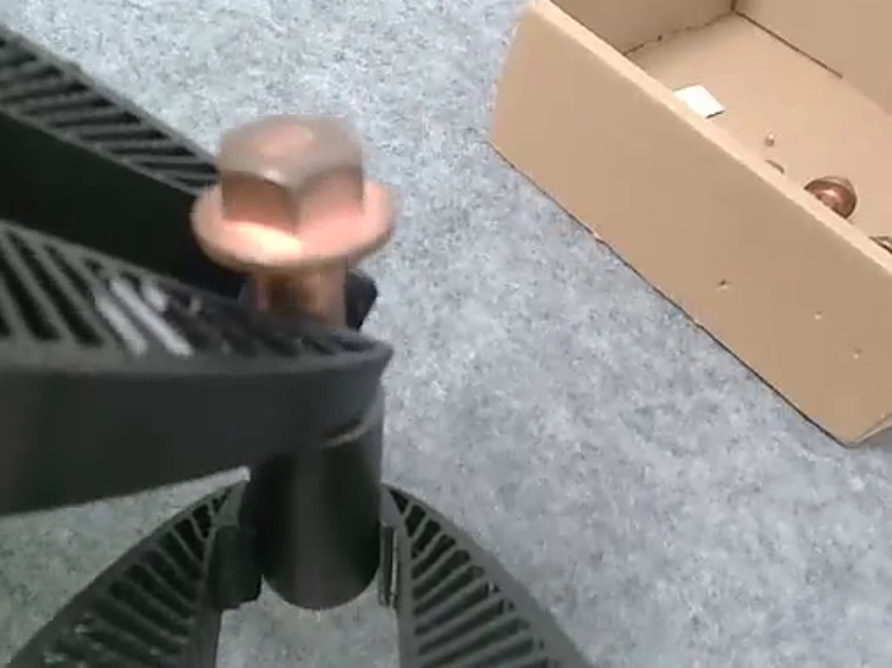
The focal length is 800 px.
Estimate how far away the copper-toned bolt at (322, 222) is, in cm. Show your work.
True span ≈ 2.0 cm
Endpoints: (220, 179), (378, 246)
Span in the image = √((378 − 220)² + (246 − 179)²) = 172 px
Depth = focal length × true span / span in the image = 800 × 2.0 / 172 = 9.3 cm
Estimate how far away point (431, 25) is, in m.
0.38
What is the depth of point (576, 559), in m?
0.25
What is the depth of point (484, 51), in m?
0.38
